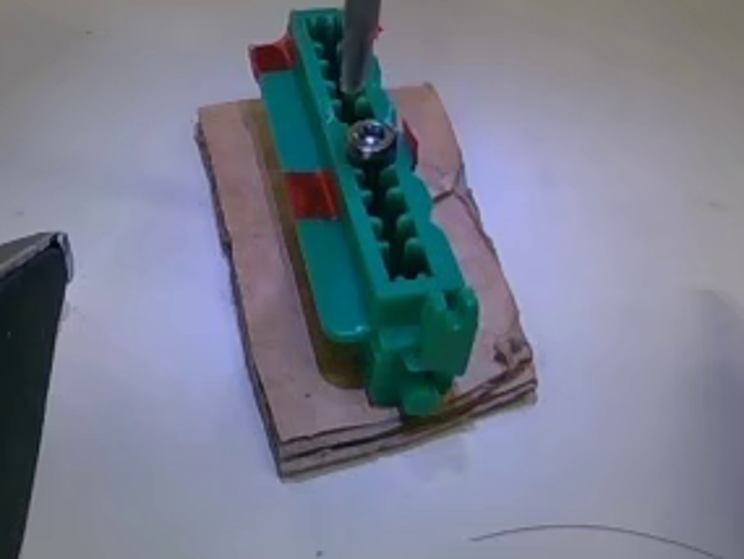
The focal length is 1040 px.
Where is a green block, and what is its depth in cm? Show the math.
Position in the image: (392, 296)
Edges: (298, 239), (423, 187)
Size in the image = sqrt((423 - 298)^2 + (239 - 187)^2) = 135 px
Real size: about 1.3 cm
Distance = focal length * real size / size in the image = 1040 * 1.3 / 135 = 10.0 cm
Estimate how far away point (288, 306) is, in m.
0.104
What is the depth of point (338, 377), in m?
0.099
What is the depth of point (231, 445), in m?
0.099
